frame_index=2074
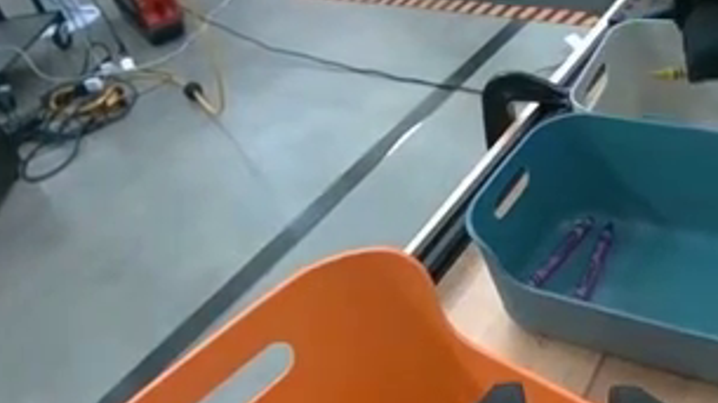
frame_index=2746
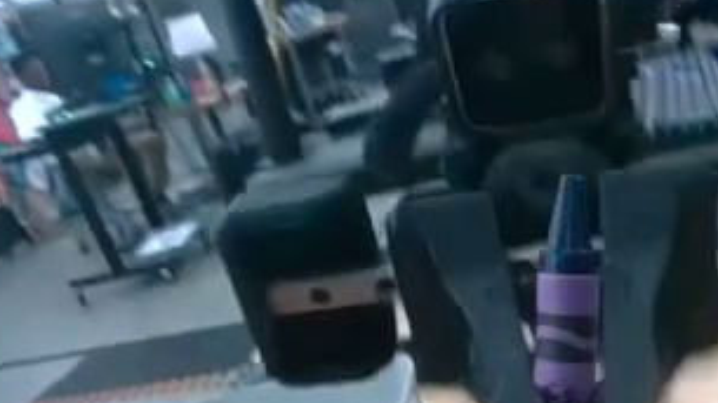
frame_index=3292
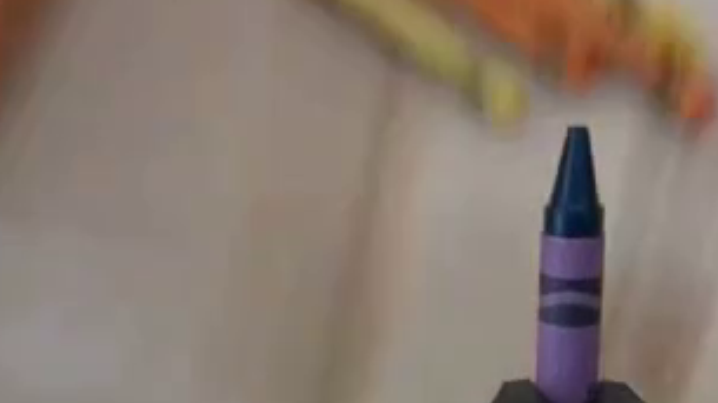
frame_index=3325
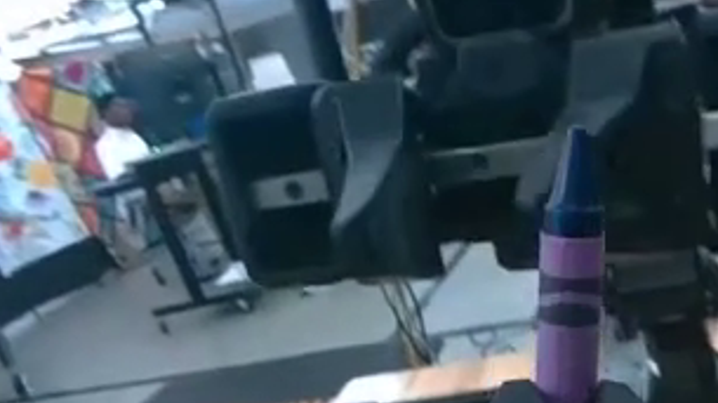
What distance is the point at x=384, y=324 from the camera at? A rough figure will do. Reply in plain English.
3.5 metres or so.

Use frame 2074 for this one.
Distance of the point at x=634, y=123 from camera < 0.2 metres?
no

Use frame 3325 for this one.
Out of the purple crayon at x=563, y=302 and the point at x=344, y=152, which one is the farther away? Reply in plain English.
The point at x=344, y=152 is the more distant one.

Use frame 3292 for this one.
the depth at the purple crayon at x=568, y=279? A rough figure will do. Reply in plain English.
0.1 metres or so.

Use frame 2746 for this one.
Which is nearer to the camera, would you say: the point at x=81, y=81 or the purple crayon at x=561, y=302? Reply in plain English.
The purple crayon at x=561, y=302 sits closer.

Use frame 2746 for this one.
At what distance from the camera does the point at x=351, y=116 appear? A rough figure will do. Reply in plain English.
1.2 metres or so.

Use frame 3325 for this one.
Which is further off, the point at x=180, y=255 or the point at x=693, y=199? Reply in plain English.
I'd go with the point at x=180, y=255.

